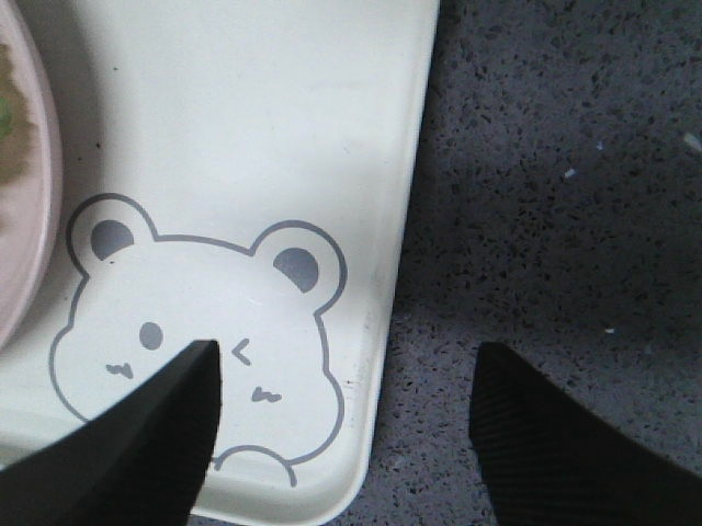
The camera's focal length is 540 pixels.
Q1. Versus the tray near x=239, y=134, is the pink plate near x=30, y=178 further right or further left in the image?
A1. left

Q2. Say the robot moves its gripper 3.9cm forward in the direction it's pointing. Would the fingertips end up short of where they'd be level with the pink plate near x=30, y=178? (Y/N)
A2. Y

Q3. I need the gripper to get closer to the pink plate near x=30, y=178. In the image, should it go down or up?
A3. up

